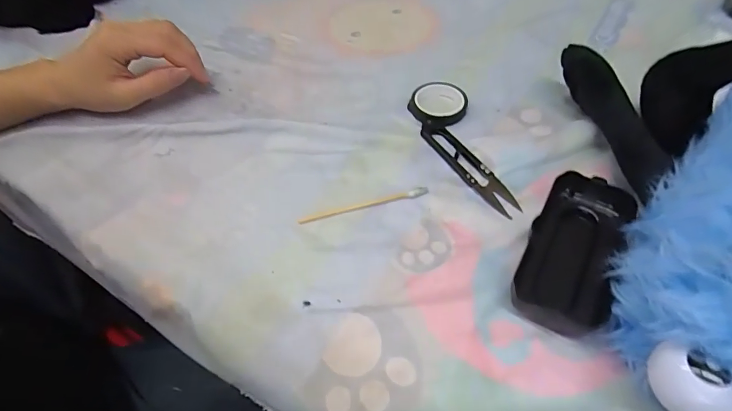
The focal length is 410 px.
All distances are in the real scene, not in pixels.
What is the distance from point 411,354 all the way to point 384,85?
24.9 centimetres

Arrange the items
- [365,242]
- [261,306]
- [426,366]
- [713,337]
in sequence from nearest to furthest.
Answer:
1. [713,337]
2. [426,366]
3. [261,306]
4. [365,242]

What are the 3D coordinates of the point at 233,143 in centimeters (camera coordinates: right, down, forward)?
(-10.9, -5.1, 33.9)

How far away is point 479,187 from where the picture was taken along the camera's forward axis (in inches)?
12.21

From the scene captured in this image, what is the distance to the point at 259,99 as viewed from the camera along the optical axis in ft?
1.233

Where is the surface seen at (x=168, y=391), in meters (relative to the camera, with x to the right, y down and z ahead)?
(-0.186, 0.175, 0.388)

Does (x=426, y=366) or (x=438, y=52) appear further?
(x=438, y=52)

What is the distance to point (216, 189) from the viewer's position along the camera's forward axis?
313 mm

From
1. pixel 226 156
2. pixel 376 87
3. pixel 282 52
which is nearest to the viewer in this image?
pixel 226 156

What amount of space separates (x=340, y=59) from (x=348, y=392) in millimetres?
306

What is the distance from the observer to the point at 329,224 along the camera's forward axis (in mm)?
292

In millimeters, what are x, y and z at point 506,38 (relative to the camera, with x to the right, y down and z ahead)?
(144, -172, 424)

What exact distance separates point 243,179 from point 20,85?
0.205 meters

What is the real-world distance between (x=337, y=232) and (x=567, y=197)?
165mm

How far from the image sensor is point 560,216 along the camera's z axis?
0.293 metres

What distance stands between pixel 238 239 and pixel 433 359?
0.151 metres

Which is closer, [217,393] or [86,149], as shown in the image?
[86,149]

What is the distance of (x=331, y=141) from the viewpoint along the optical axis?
33.4 cm

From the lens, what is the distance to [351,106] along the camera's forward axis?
36.2 centimetres

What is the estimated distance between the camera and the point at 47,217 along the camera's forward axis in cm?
31.5

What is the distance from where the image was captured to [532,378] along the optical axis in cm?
23.0

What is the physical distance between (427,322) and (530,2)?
0.382m

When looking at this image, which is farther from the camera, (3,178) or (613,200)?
(3,178)
